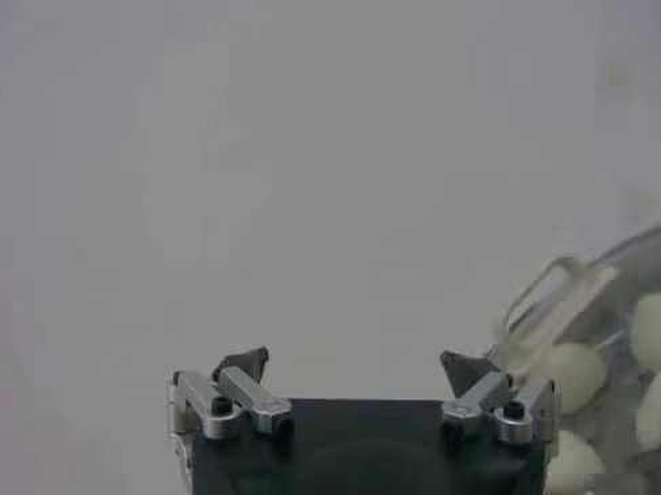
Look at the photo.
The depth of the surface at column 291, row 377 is 25in.
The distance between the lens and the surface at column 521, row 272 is 27in.
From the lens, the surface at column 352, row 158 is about 27in away.
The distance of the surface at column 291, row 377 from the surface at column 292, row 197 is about 10in.
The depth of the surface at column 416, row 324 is 26in.
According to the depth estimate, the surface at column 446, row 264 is 26in from the camera.
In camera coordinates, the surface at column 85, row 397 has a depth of 24in.
